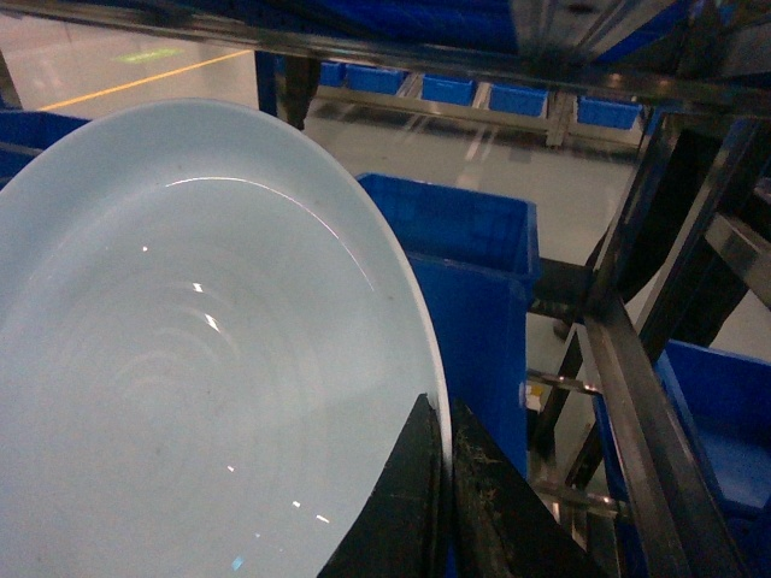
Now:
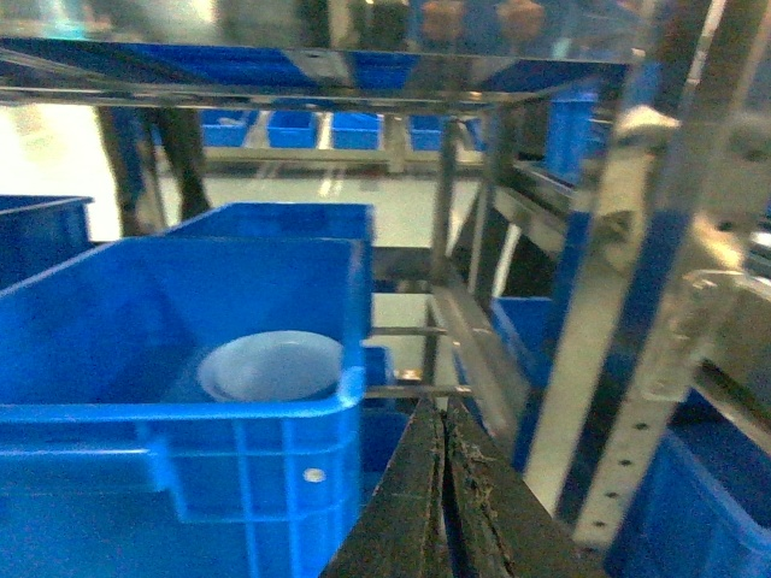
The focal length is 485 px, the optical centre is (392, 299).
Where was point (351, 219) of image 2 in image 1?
[503, 216]
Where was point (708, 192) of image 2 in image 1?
out of view
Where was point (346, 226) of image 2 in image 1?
[495, 223]
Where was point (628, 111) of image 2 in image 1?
out of view
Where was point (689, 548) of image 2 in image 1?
out of view
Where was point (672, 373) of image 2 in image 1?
out of view
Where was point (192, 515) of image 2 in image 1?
out of view
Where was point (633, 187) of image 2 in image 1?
out of view
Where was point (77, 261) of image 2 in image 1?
hidden
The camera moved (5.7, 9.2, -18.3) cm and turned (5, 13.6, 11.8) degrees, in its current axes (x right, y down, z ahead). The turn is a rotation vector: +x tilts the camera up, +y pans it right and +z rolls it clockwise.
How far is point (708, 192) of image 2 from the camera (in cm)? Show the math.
Match in image 1: out of view, so can't triangulate
Depth ≈ 30.0 cm
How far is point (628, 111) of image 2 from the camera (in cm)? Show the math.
Match in image 1: out of view, so can't triangulate
Depth ≈ 29.1 cm
